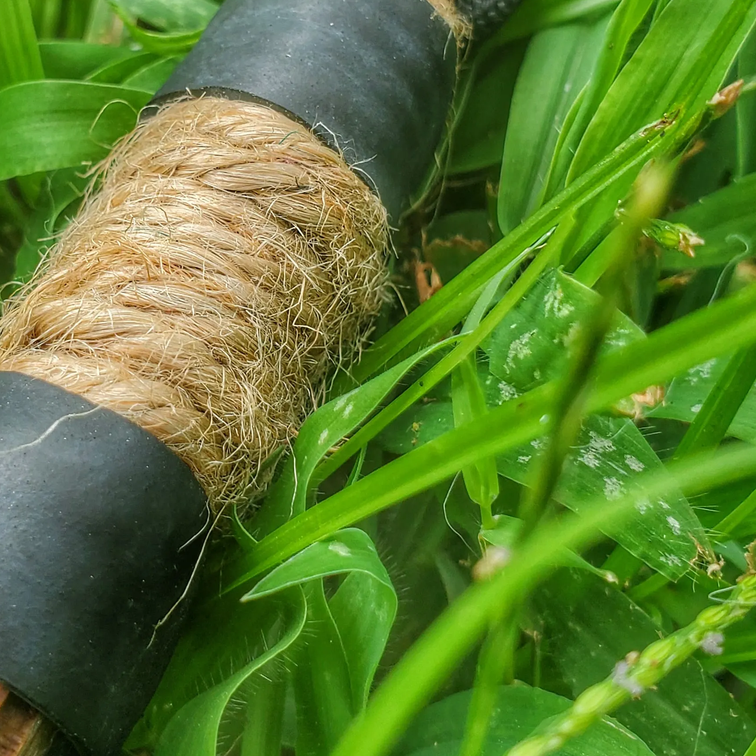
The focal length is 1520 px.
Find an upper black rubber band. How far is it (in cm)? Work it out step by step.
Location: (333, 62)
Edge pixels: (226, 0), (443, 123)
Size in the image = sqrt((443 - 226)**2 + (123 - 0)**2) = 249 px
Real size ~ 2.2 cm
Depth = focal length * real size / size in the image = 1520 * 2.2 / 249 = 13.4 cm
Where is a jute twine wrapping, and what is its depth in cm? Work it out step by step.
Location: (205, 287)
Edge pixels: (105, 407), (325, 146)
Size in the image = sqrt((325 - 105)**2 + (407 - 146)**2) = 341 px
Real size ~ 2.8 cm
Depth = focal length * real size / size in the image = 1520 * 2.8 / 341 = 12.5 cm
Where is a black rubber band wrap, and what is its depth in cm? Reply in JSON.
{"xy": [39, 551], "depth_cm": 10.8}
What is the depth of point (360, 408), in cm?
12.2
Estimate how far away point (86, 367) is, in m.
0.116
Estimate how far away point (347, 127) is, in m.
0.128
